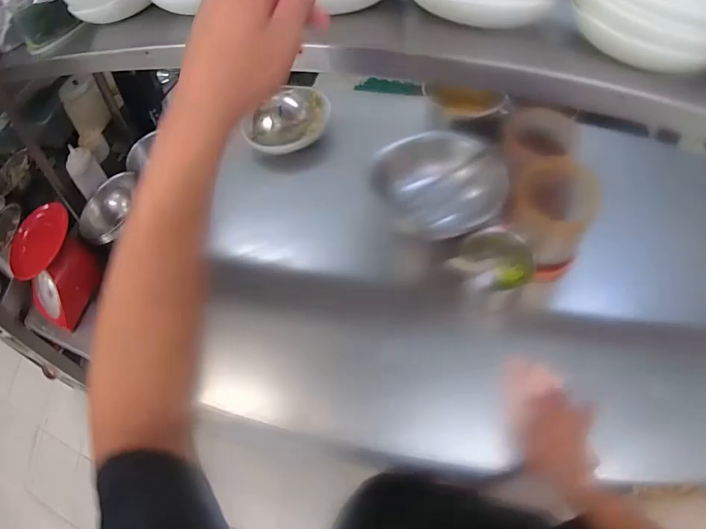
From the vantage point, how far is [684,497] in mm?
924

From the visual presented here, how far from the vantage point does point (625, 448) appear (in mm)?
570

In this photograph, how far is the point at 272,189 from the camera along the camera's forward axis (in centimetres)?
94.4

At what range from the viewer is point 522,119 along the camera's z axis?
2.604 feet

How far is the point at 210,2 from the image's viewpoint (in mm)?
227

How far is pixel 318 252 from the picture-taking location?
0.86 m

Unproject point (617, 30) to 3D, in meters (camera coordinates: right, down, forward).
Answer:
(0.204, -0.194, 0.291)

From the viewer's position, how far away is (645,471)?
1.756ft

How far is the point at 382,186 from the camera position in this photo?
32.66 inches

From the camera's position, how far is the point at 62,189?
0.85m
